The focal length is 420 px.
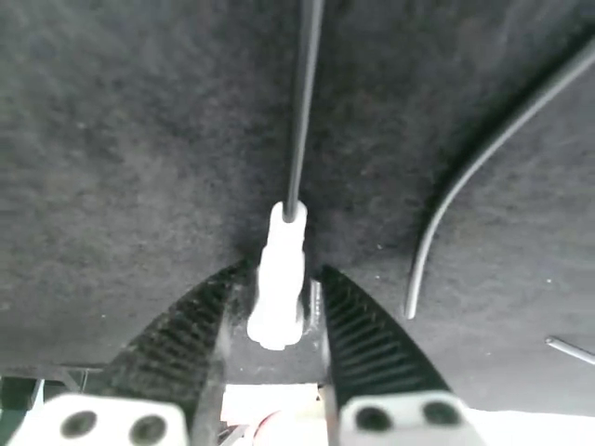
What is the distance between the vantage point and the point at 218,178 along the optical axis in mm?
89

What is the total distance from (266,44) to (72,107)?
3.5cm

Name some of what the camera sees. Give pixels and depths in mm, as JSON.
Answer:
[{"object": "black cloth", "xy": [122, 139], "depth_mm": 78}, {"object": "small white plug", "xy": [281, 252], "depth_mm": 103}]

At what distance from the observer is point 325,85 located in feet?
0.23

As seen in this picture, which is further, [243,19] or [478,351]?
[478,351]

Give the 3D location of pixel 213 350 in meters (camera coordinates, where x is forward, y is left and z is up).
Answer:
(0.091, 0.017, -0.029)

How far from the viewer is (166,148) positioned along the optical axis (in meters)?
0.08

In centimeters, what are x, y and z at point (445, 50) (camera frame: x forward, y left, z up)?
(6.5, -2.3, 2.5)

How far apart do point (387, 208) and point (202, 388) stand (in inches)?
2.24

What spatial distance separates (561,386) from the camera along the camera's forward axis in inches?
12.10

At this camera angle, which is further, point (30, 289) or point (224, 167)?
point (30, 289)

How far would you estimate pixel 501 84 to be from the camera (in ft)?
0.23

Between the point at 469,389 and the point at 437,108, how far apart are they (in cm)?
28.5

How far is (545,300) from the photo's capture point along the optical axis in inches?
6.20

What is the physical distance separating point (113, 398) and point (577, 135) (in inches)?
3.99

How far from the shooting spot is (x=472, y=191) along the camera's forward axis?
9.7 cm

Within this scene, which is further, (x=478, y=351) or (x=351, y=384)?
(x=478, y=351)

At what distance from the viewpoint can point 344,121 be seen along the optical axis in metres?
0.08
